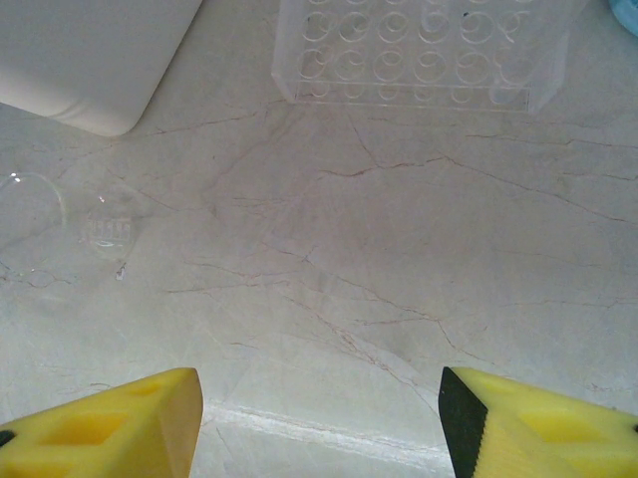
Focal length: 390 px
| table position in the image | (349, 249) |
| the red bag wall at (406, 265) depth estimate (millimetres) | no red bag wall visible |
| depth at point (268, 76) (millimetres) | 231 |
